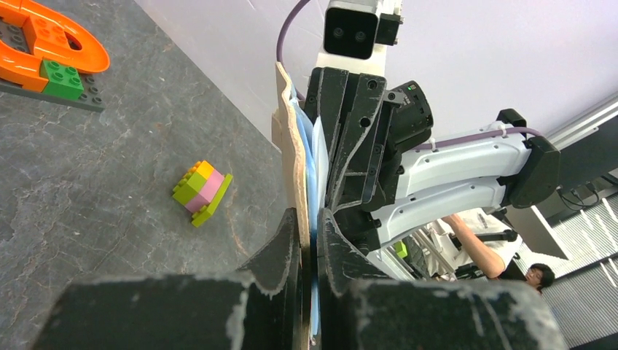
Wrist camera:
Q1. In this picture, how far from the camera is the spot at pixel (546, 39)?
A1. 62.3 centimetres

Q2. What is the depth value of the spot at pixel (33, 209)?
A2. 26.4 centimetres

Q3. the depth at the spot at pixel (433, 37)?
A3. 63.5 centimetres

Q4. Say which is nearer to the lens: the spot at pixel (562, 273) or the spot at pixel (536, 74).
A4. the spot at pixel (536, 74)

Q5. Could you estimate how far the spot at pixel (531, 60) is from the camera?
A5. 64.2 centimetres

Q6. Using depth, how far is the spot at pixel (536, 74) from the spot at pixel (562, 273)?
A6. 447.7 centimetres

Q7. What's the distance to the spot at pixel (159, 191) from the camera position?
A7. 38.4 centimetres

